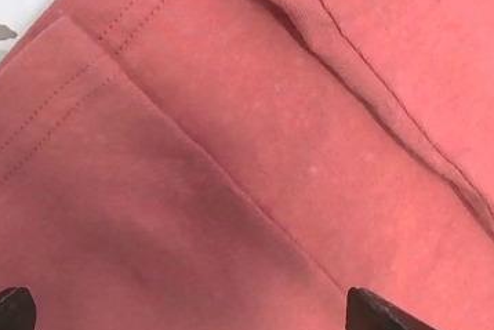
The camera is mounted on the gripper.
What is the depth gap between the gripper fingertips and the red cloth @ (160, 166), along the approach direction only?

Something like 1.6 inches.

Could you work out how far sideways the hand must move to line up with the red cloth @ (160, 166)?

About 0.3 inches left.

